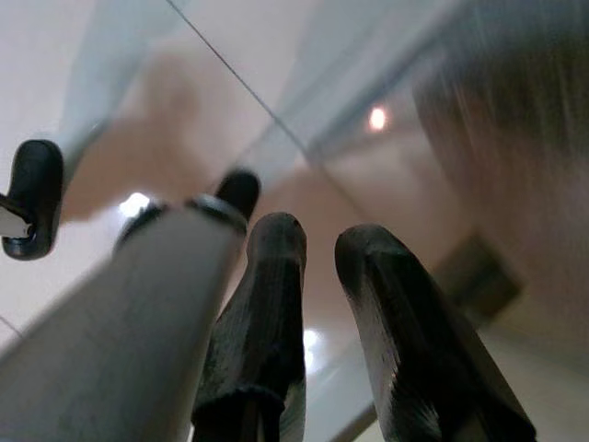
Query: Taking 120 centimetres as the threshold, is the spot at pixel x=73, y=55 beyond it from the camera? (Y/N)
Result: N
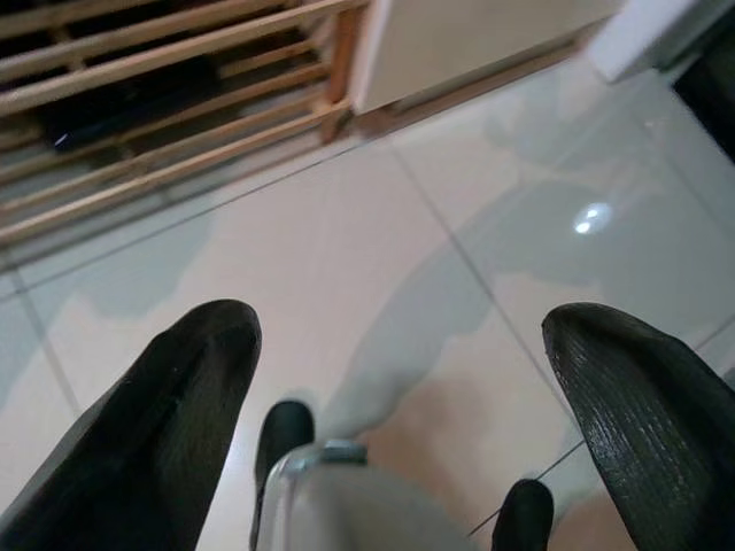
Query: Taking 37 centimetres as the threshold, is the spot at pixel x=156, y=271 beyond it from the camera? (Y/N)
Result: Y
